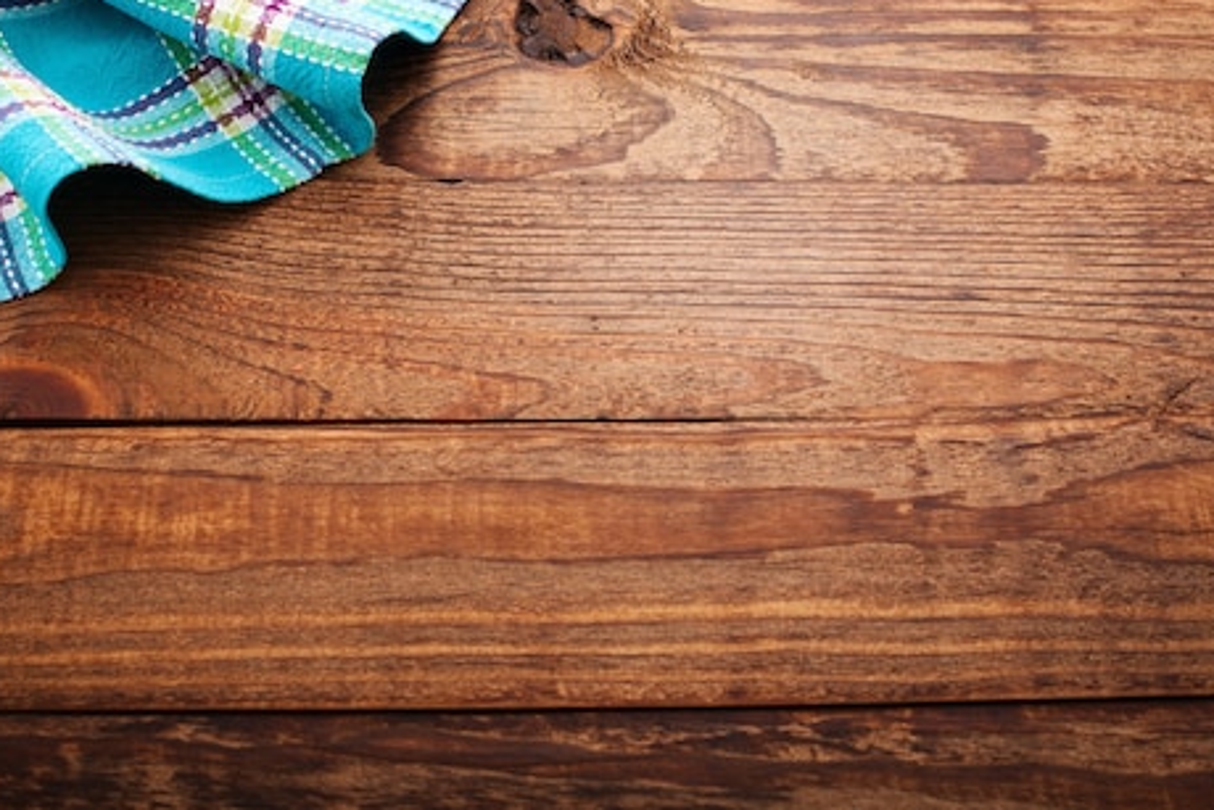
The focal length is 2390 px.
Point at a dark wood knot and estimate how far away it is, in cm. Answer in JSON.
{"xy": [560, 27], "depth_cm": 61.6}
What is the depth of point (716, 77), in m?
0.606
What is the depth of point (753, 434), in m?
0.556
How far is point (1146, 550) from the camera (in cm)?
54.3
